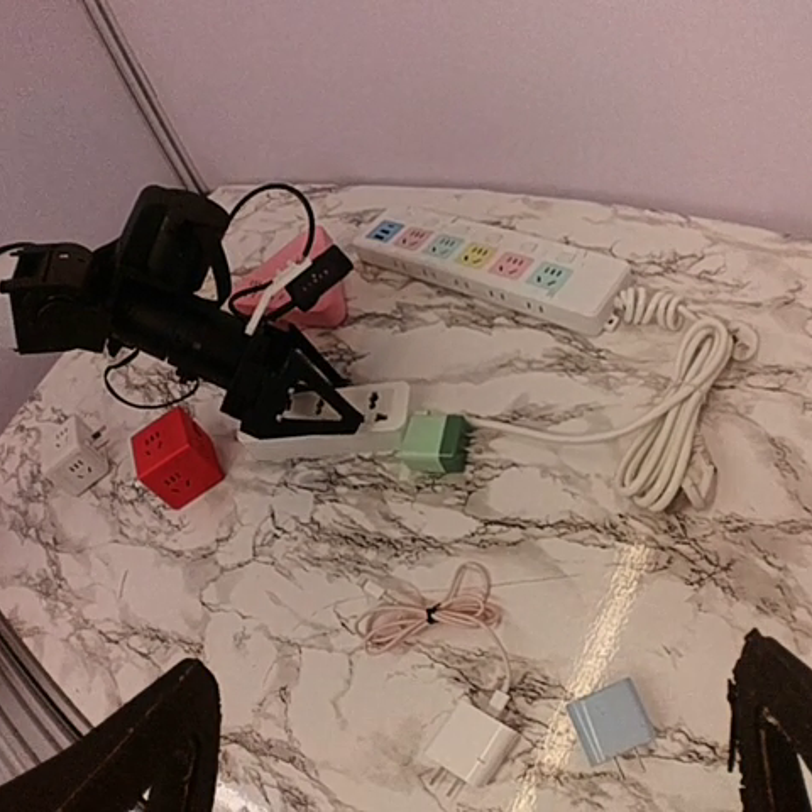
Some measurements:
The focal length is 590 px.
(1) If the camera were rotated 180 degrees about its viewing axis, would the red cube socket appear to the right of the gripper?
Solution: Yes
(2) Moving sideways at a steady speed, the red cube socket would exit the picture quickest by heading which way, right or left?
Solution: Left
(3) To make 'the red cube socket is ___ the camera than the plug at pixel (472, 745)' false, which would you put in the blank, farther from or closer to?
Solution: Closer to
